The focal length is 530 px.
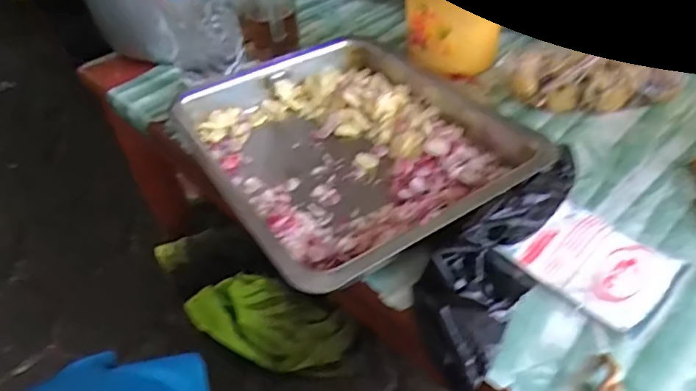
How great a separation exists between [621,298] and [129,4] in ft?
2.25

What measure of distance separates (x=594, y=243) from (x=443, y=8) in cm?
31.2

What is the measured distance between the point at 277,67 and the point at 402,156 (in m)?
0.20

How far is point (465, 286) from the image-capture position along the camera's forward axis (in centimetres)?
39.4

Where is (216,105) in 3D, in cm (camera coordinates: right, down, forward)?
(-14.7, -10.1, 59.0)

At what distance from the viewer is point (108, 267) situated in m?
0.92

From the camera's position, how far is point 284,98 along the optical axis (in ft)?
2.02

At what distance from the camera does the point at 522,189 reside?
42.4 cm

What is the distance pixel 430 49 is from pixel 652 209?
0.971ft

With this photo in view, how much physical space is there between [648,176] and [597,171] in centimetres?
4.5

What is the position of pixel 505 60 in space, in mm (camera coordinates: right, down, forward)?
(172, -148, 578)

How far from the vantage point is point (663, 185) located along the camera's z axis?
1.591 ft

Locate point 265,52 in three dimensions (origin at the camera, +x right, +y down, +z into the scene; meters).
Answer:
(-0.112, -0.194, 0.716)

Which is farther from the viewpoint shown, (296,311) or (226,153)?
(296,311)

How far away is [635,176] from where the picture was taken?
49.8 cm

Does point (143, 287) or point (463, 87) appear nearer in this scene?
point (463, 87)

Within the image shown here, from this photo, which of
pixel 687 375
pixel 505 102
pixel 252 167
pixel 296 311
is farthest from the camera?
pixel 296 311

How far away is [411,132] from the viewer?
534 millimetres

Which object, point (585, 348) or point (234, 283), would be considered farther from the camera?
point (234, 283)

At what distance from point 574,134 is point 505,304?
0.24 meters

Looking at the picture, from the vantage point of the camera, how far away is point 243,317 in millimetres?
756

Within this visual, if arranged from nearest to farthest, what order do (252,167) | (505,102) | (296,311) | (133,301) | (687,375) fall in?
(687,375) < (252,167) < (505,102) < (296,311) < (133,301)

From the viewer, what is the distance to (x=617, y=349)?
14.61 inches
